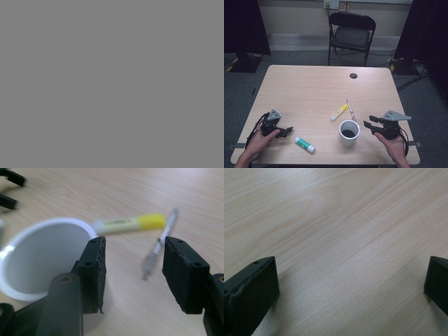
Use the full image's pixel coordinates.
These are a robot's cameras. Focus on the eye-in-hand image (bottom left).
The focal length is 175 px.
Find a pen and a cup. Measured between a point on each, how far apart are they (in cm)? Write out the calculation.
Pen: pixel (158, 243), depth ≈ 25.2 cm
Cup: pixel (42, 255), depth ≈ 20.5 cm
Gap in the image plane ≈ 14.8 cm
Depth gap = 25.2 - 20.5 = 4.7 cm
Distance = sqrt(gap in the image plane^2 + depth gap^2) = sqrt(14.8^2 + 4.7^2) = 15.5 cm
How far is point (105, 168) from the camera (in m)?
0.441
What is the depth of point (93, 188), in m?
0.382
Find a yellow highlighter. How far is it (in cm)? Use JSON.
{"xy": [130, 223], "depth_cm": 27.6}
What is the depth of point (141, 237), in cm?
26.9
